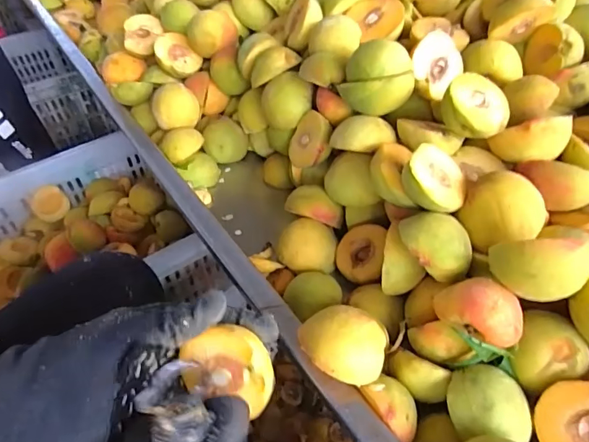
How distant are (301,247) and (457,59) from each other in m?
0.253

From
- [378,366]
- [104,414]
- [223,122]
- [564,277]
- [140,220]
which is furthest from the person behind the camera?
[140,220]

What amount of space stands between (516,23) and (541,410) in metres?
0.378

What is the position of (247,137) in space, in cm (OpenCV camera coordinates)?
(-6.2, -11.0, 57.8)

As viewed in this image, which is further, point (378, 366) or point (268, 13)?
point (268, 13)

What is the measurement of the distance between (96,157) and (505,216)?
78.0cm

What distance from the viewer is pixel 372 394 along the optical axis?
1.010ft

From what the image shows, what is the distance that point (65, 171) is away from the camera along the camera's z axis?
85.2 centimetres

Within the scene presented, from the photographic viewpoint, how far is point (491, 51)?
0.464 meters

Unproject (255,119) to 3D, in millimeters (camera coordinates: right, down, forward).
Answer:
(-50, -128, 558)

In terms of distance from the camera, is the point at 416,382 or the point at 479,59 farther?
the point at 479,59

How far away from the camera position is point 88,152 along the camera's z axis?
2.848ft

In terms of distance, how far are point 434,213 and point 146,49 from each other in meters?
0.474

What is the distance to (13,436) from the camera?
0.241 m

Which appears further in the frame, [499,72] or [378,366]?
[499,72]

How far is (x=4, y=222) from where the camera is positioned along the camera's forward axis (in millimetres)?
815

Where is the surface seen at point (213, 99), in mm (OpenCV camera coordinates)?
(-108, -163, 592)

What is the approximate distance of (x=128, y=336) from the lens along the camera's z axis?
26.8cm

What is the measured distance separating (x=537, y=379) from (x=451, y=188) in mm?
152

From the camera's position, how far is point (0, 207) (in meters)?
0.789

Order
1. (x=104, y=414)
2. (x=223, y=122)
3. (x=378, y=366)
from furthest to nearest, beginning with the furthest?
(x=223, y=122) → (x=378, y=366) → (x=104, y=414)

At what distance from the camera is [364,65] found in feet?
1.367

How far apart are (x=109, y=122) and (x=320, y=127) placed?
857 mm
